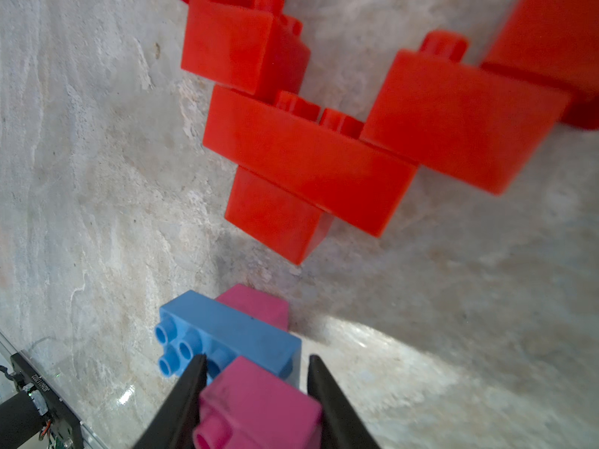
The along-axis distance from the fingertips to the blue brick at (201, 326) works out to 12 millimetres.
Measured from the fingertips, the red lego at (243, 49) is 101 millimetres away.
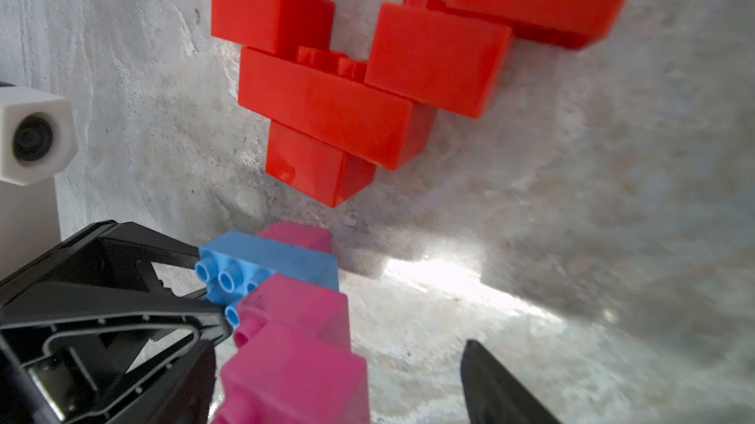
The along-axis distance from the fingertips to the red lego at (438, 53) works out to 17 millimetres.
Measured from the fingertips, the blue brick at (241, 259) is 57 millimetres away.
